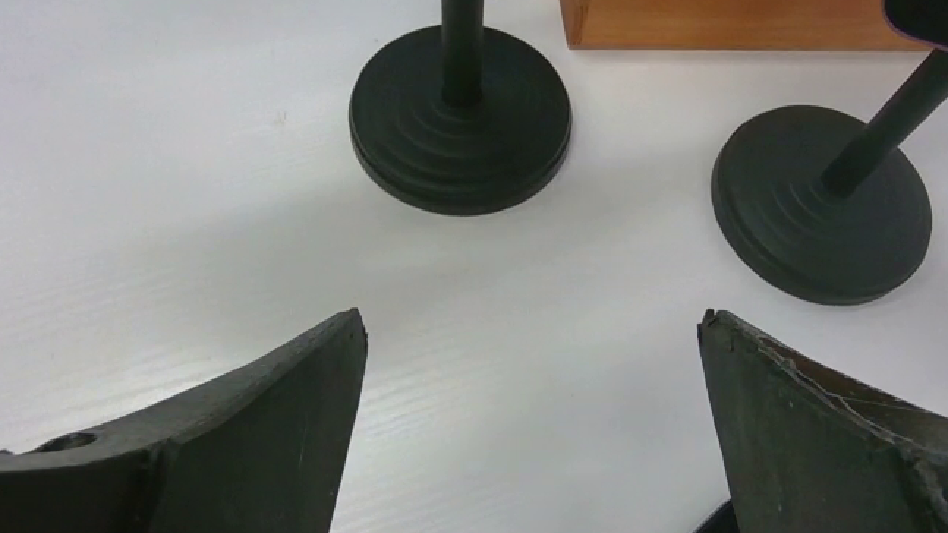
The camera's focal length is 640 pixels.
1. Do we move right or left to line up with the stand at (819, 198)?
Right.
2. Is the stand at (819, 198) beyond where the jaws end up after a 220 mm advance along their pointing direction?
No.
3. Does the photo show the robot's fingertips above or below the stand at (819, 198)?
Below.
